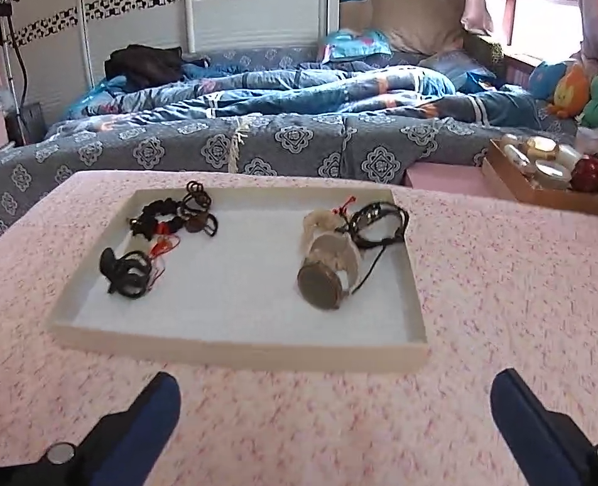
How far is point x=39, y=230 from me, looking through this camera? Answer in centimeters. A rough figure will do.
48 cm.

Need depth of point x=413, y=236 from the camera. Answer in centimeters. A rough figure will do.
44 cm.

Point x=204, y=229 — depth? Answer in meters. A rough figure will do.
0.46 m.

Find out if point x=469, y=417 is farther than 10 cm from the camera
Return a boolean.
True

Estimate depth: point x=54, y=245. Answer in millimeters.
448 mm.

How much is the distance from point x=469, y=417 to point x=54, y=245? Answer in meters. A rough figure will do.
0.52 m.

